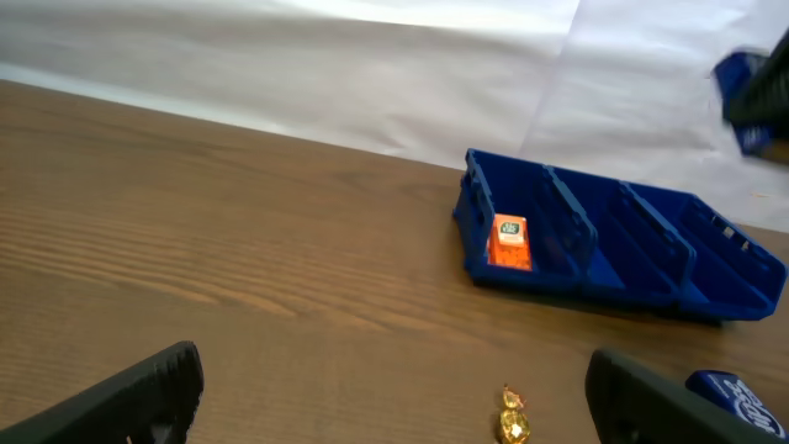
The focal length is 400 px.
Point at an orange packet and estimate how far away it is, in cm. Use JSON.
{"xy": [508, 250], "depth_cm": 38.5}
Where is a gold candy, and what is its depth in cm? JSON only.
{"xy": [513, 423], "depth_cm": 26.1}
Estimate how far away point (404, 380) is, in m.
0.288
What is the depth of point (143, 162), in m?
0.469
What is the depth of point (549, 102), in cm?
55.2
